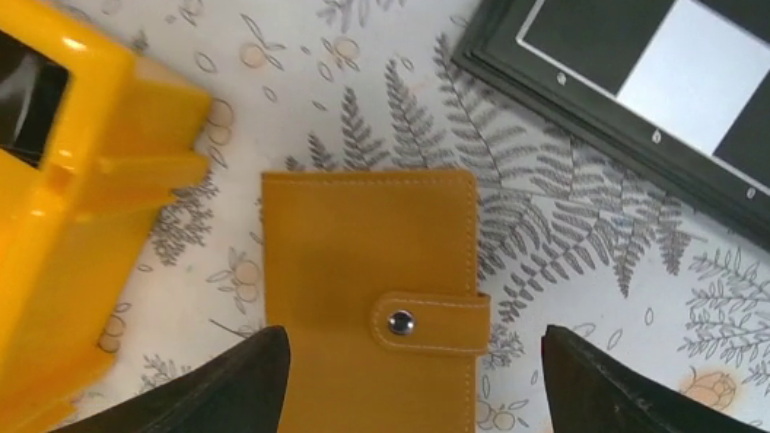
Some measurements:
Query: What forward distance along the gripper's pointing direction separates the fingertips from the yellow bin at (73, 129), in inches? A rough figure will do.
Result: About 1 inch.
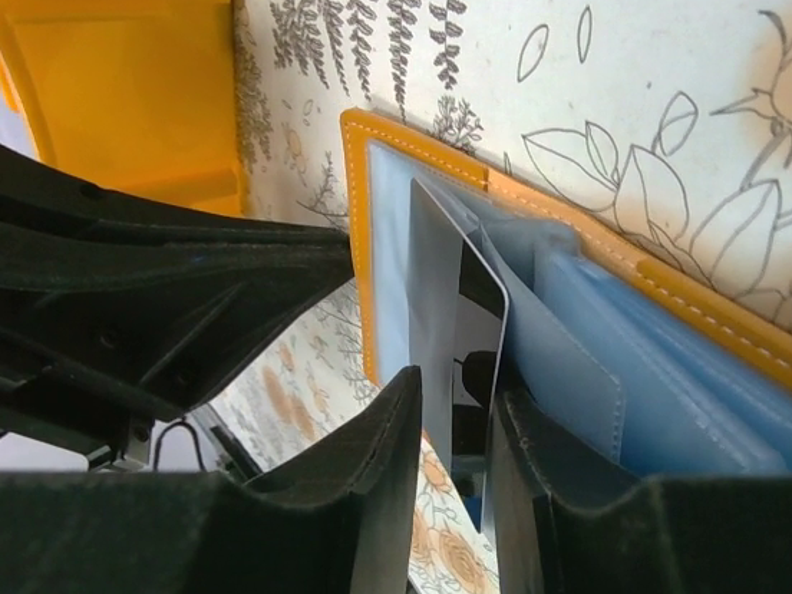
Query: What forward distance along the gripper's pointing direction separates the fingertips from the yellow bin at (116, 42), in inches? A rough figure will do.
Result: About 4 inches.
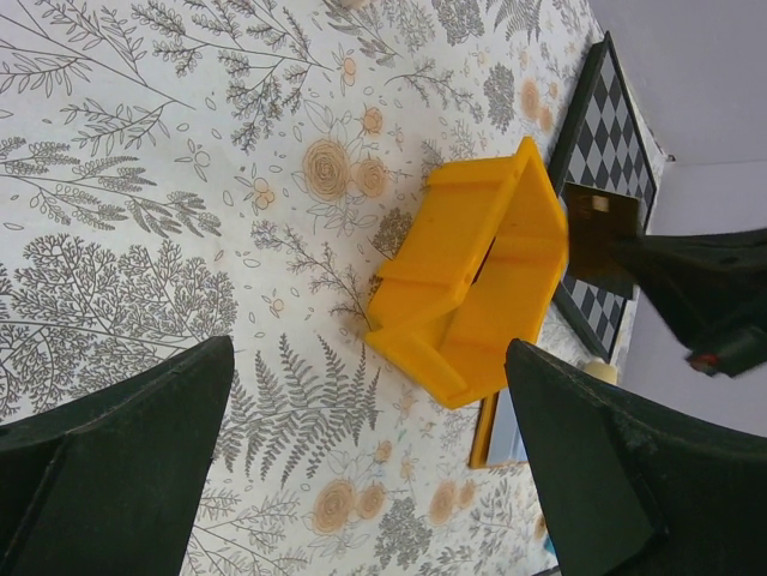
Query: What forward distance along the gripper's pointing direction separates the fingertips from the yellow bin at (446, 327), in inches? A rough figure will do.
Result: About 6 inches.
